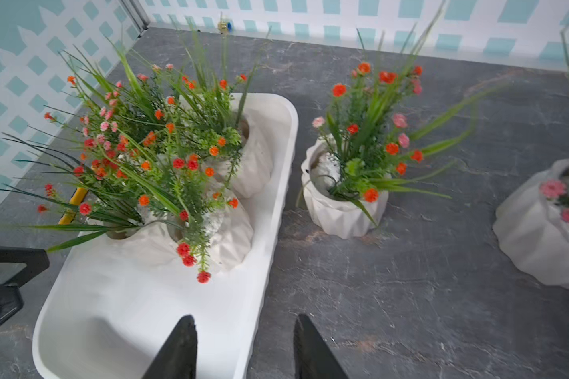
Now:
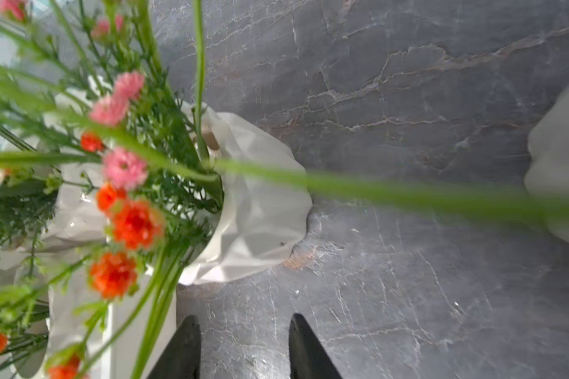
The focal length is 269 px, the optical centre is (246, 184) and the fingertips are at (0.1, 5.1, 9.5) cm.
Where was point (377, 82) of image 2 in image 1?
[430, 165]
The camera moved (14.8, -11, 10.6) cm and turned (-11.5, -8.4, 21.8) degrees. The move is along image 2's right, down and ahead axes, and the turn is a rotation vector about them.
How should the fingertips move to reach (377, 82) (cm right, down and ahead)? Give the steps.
Same point in image 1: (430, 165)
Lens distortion: small
Without the rotation = (430, 165) rotated by (11.5, 8.4, -21.8) degrees = (473, 14)
Shift in x = 473 − 377 = 96 px
Pixels from centre = 473 − 246 = 227 px
Depth = (focal length × move right − pixels from centre × move ahead) / shift = (269 × 14.8 − 227 × 10.6) / 96 = (3981.2 − 2406.2) / 96 = 1575 / 96 = 16.4 cm
Right of the camera ≈ 8.0 cm
Down from the camera ≈ -5.8 cm
From the fingertips = (right, down, depth) − fingertips = (8.0, -5.8, 16.4) − (0.1, 5.1, 9.5) = (7.9, -10.9, 6.9) cm
Between the fingers? no
